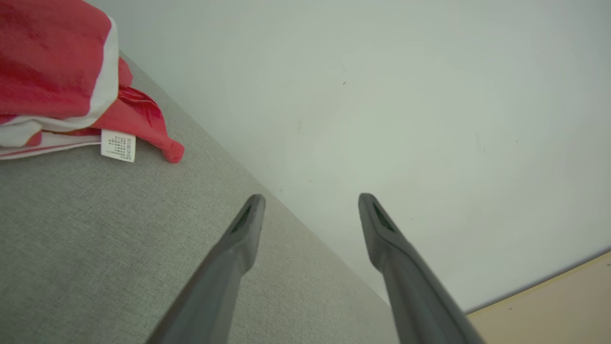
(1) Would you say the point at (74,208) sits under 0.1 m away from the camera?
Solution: Nope.
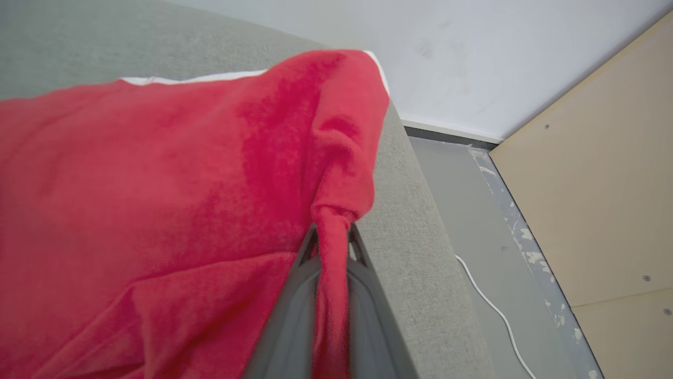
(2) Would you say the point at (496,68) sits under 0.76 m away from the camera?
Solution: Yep.
